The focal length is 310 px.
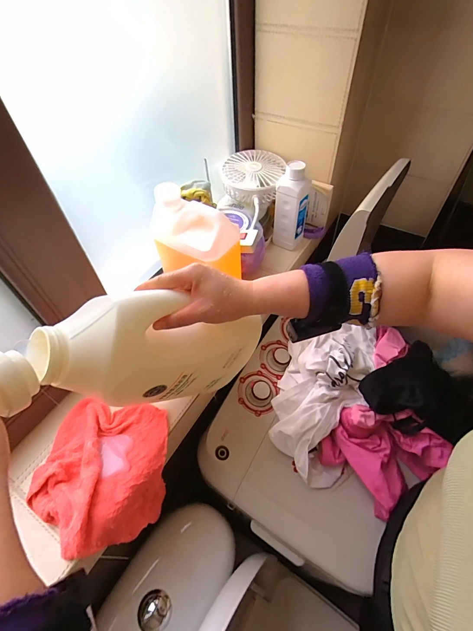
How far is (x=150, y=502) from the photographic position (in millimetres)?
484

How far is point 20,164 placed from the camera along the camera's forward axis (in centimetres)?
34.8

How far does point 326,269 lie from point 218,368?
207 millimetres

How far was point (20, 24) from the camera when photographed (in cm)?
94.3

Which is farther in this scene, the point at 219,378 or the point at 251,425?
the point at 251,425

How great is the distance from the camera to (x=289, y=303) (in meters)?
0.370

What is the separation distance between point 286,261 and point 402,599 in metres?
0.631

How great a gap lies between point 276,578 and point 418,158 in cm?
117.6

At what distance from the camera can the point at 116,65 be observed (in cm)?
94.4

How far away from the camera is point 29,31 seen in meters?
0.954

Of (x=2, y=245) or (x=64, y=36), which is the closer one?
(x=2, y=245)

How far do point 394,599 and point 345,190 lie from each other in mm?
917

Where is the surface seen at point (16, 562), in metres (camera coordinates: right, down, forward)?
(-0.136, 0.153, 0.192)

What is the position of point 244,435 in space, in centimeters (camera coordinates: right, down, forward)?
(1.5, 23.6, 60.9)

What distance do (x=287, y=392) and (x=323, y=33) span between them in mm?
658

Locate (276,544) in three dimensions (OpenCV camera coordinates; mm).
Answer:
(73, 410, 558)

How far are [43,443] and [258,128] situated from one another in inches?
32.18

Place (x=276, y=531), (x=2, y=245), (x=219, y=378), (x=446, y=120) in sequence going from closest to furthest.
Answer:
(x=2, y=245) < (x=219, y=378) < (x=276, y=531) < (x=446, y=120)

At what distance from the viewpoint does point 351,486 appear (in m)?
0.567

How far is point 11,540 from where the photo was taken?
0.200 meters

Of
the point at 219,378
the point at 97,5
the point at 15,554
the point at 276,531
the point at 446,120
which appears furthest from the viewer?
the point at 97,5

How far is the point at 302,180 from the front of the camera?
0.656 meters

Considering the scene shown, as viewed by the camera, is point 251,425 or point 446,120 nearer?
point 251,425
